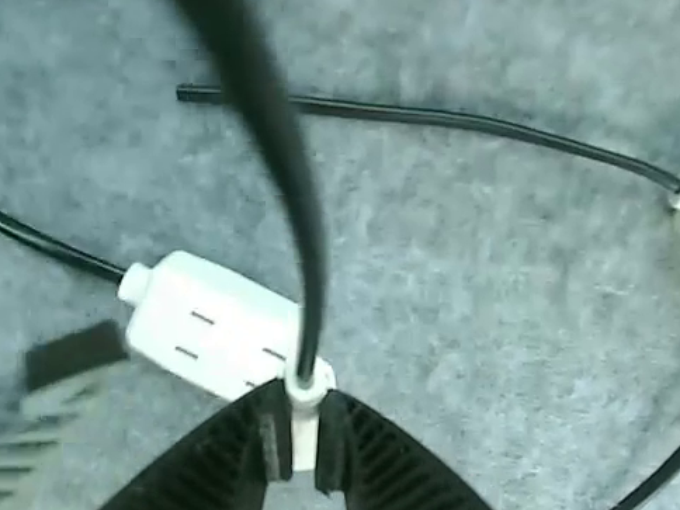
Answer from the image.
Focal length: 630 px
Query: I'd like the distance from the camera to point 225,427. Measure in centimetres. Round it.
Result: 11
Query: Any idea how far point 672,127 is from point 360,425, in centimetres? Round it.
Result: 12
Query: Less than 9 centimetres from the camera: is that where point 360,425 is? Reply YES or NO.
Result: NO
